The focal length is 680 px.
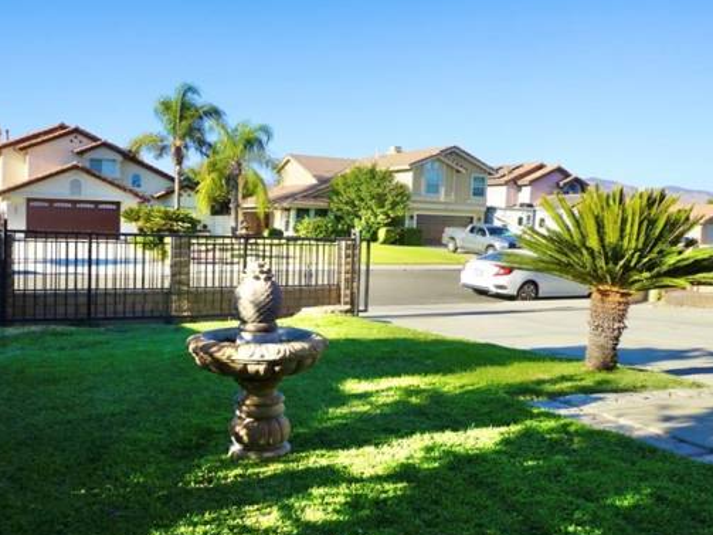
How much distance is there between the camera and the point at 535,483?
427cm

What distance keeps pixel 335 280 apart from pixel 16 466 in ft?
33.3

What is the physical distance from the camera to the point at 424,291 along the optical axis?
20849 mm

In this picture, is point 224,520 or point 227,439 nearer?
point 224,520

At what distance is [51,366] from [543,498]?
533cm

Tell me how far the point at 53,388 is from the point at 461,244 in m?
33.7

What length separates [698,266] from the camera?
26.0 ft

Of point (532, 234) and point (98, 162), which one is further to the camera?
point (98, 162)

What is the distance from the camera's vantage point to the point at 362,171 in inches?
1574

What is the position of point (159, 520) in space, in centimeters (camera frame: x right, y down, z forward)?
(-104, 133, 350)

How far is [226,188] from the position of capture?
132 feet

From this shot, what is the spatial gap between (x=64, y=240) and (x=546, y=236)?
26.1 feet

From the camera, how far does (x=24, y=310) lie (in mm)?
10678

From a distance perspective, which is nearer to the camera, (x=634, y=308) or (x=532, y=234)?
(x=532, y=234)

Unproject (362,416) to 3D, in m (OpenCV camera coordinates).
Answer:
(0.04, 1.25, 5.74)

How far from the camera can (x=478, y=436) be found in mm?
5218

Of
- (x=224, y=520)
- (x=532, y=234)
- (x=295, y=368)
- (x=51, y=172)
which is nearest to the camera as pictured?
(x=224, y=520)

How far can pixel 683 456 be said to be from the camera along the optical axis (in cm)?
505

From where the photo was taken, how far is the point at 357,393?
654 cm

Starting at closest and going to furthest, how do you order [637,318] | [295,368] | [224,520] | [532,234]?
[224,520]
[295,368]
[532,234]
[637,318]

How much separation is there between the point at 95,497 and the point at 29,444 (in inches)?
44.2

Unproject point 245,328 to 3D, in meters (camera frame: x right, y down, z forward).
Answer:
(-0.76, 0.42, 4.61)

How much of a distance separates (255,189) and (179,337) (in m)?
30.8
